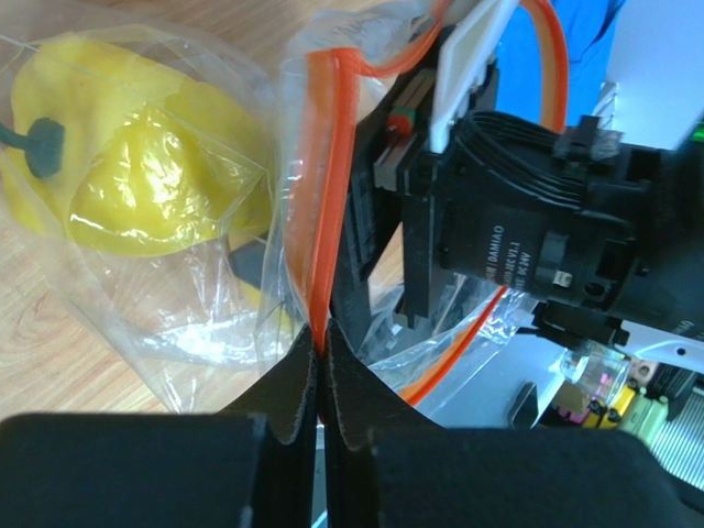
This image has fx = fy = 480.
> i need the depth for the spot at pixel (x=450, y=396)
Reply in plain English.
The camera is separated from the spot at pixel (x=450, y=396) by 561 mm.
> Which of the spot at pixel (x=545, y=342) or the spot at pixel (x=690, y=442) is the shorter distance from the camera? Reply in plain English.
Checking the spot at pixel (x=545, y=342) against the spot at pixel (x=690, y=442), the one with less depth is the spot at pixel (x=545, y=342).
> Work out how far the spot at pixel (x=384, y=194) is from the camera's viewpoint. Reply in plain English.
The depth of the spot at pixel (x=384, y=194) is 156 mm.
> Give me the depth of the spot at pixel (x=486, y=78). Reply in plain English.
In this image, the depth of the spot at pixel (x=486, y=78) is roughly 169 mm.
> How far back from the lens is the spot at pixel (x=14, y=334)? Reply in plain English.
The depth of the spot at pixel (x=14, y=334) is 194 mm.
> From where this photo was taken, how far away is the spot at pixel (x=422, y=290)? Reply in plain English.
The camera depth at the spot at pixel (x=422, y=290) is 173 mm.
